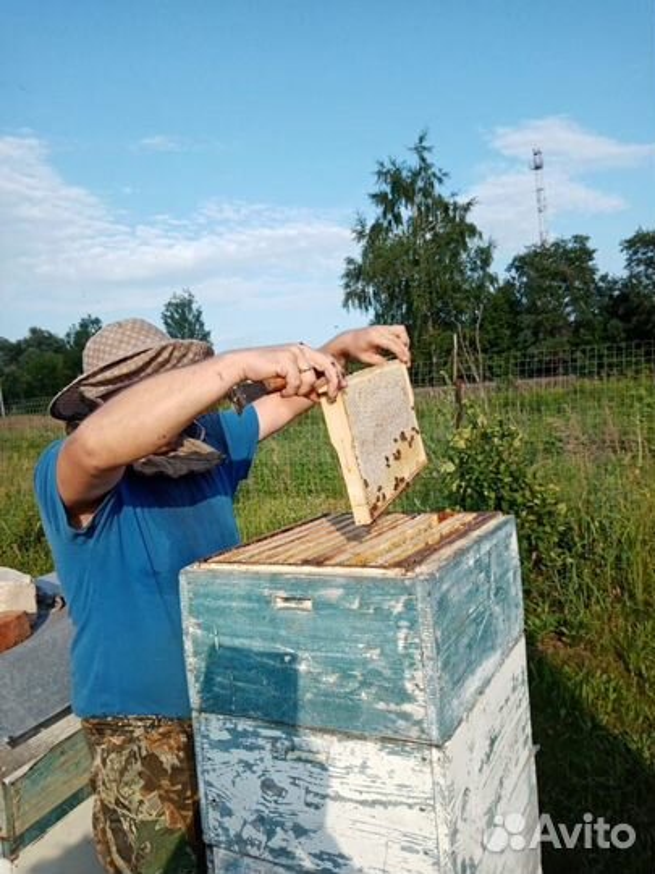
the blue t-shirt len - 0.69 m
the blue t-shirt observed depth - 2.41 m
breadth of the man - 0.41 m
object length the wide-brimmed hat at [123, 364] - 0.36 m
